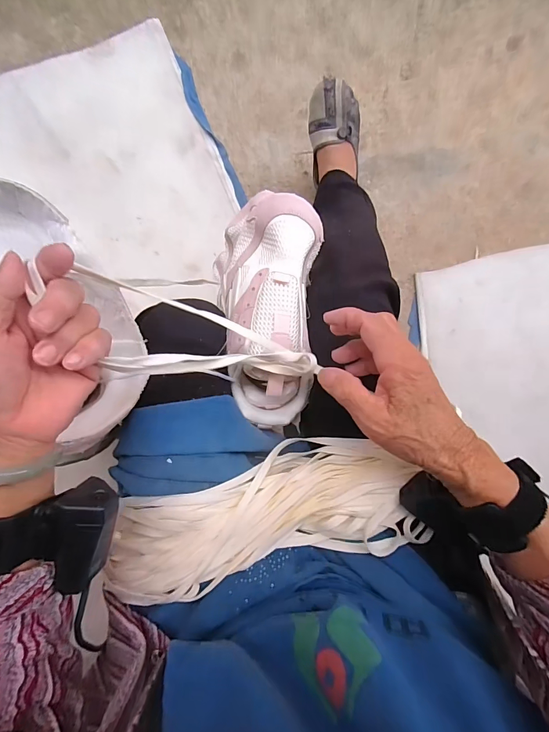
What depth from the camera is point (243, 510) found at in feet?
1.07

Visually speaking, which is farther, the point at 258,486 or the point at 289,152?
the point at 289,152

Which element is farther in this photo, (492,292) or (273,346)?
(492,292)

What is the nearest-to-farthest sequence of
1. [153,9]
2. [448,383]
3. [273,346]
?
1. [273,346]
2. [448,383]
3. [153,9]

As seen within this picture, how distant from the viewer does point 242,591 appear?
30.2 cm

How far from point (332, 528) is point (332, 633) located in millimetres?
103

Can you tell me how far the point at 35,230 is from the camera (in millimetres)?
291

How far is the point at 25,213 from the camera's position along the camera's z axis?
0.28 metres

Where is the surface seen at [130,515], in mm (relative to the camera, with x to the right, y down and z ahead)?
(-132, 137, 328)

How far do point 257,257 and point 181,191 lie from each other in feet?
1.70

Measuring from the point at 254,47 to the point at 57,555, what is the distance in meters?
0.99

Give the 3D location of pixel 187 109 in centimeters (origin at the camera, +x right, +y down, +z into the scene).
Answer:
(-18.7, -55.3, 77.5)

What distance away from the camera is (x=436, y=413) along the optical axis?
245 mm

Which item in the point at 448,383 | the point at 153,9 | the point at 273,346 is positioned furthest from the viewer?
the point at 153,9

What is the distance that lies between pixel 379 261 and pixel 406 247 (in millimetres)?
345

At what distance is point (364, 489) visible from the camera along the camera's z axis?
32.0cm

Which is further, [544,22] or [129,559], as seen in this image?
[544,22]

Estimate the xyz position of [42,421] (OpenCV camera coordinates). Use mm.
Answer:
(-140, 33, 217)

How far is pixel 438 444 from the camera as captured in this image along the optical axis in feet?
0.79

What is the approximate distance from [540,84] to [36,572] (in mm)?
1130

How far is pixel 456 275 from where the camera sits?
2.402 feet

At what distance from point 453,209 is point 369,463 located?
65.3 centimetres

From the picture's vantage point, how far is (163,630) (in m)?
0.30
